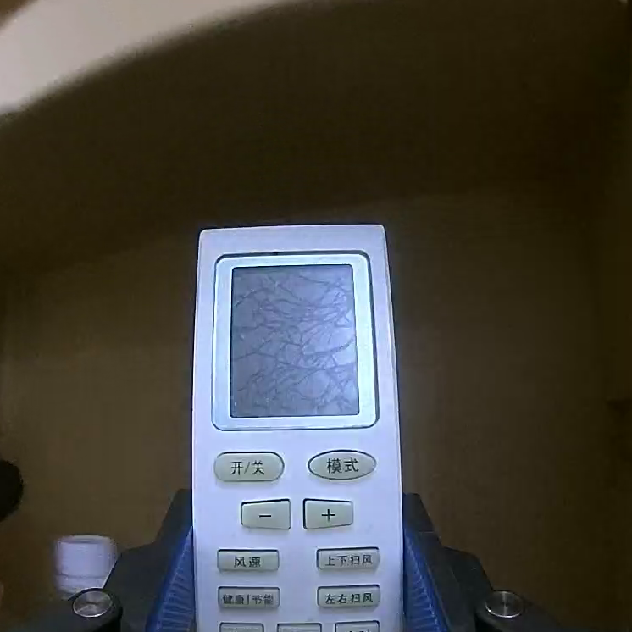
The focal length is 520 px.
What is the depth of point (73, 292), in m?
0.225
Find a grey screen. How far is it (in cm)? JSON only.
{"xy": [296, 341], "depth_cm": 11.2}
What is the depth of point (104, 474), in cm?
21.0
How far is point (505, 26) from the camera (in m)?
0.084
